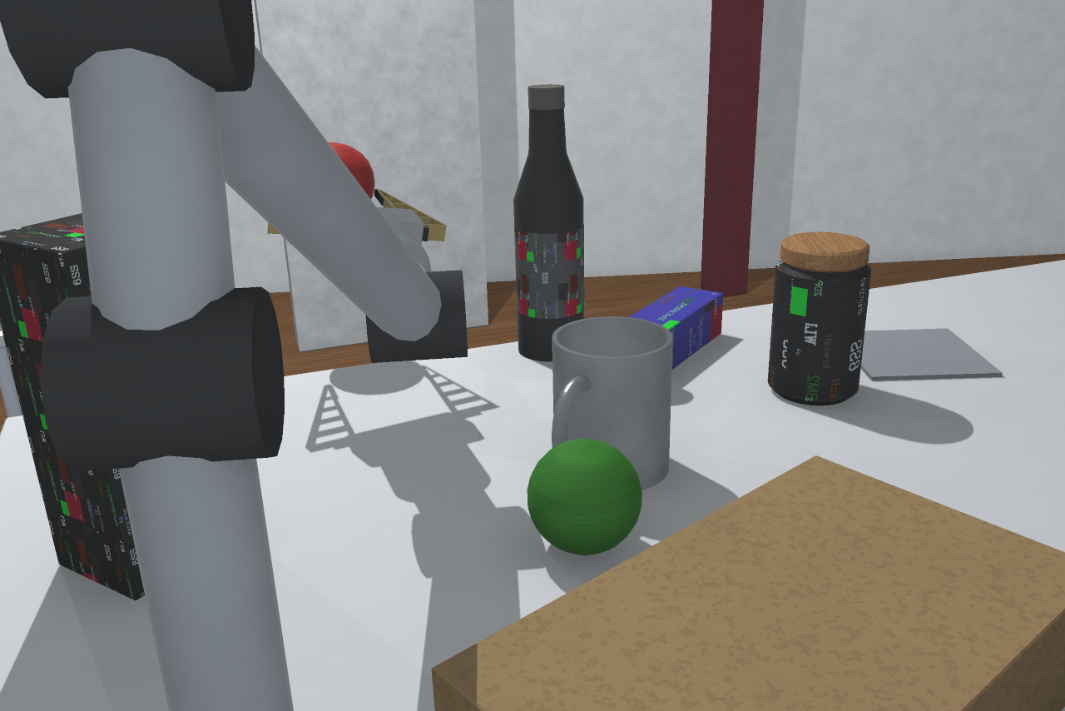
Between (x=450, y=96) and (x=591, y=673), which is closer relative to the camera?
(x=591, y=673)

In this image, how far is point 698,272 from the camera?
11.196ft

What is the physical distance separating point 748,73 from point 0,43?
90.62 inches

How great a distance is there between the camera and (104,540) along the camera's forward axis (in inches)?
20.67

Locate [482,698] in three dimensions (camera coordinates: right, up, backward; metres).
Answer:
(-0.019, -0.127, -0.355)

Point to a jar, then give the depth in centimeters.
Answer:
[819, 317], 71.2 centimeters

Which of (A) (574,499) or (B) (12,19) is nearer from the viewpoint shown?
(B) (12,19)

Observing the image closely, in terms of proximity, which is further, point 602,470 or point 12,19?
point 602,470

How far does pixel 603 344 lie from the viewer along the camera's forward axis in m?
0.667

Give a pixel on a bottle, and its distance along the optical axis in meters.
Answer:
(547, 229), 0.799 meters

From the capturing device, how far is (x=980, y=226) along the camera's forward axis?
11.317 feet

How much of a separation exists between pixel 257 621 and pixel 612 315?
2.714 m

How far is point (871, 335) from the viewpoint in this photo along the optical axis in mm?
870

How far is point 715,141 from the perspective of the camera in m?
3.006

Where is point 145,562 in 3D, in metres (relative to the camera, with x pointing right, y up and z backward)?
(-0.126, -0.067, -0.312)

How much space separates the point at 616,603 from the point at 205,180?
0.781 feet

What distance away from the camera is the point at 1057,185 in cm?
341.7

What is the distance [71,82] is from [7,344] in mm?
282

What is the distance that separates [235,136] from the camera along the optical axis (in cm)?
33.5
